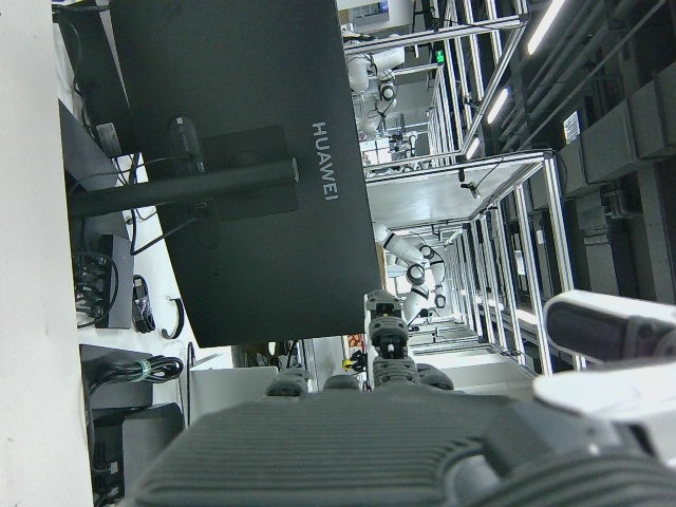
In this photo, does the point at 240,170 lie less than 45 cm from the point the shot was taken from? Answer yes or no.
No
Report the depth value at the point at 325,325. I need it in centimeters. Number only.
73.2
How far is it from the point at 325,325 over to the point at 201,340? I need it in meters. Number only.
0.209
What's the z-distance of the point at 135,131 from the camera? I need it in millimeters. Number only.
727
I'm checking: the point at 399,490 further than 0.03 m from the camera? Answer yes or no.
Yes
